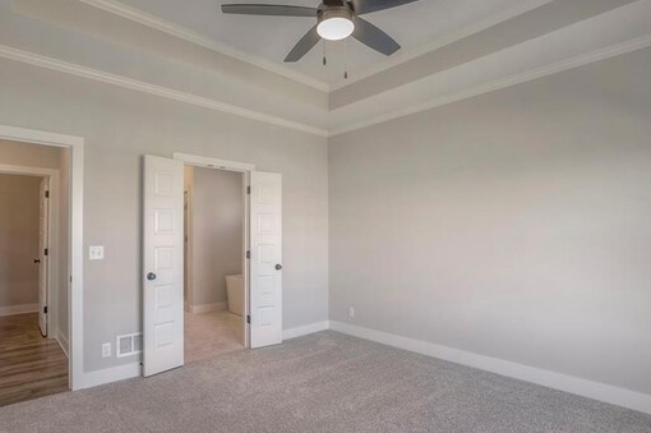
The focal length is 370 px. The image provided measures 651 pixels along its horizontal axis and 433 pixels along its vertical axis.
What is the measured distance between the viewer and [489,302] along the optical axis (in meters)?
3.81

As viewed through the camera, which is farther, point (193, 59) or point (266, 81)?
point (266, 81)

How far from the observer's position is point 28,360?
12.1 ft

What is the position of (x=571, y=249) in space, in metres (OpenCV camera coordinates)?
(2.10, 0.29, 3.36)

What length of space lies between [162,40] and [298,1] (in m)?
1.19

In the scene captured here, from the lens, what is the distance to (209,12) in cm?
300

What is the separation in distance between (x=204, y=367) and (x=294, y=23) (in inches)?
132

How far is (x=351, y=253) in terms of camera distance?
506 cm

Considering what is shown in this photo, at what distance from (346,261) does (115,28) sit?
365 centimetres

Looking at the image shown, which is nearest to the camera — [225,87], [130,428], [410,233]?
[130,428]

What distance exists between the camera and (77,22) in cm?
265

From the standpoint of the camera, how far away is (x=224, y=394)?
3.04 metres

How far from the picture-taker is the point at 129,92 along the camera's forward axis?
11.5 ft

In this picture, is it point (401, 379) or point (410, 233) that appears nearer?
point (401, 379)

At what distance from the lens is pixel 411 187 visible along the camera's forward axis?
4472mm

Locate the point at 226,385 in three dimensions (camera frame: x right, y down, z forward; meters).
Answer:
(-0.91, 1.54, 3.23)

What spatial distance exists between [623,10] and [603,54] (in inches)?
24.0

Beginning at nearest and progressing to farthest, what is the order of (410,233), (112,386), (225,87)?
(112,386) → (225,87) → (410,233)

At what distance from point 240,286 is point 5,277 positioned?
4034 mm

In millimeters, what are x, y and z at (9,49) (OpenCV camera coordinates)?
(-2532, -1338, 2809)

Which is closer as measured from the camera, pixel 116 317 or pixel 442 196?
pixel 116 317

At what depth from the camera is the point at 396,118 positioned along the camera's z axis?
4.64 metres

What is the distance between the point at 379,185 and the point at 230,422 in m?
3.20
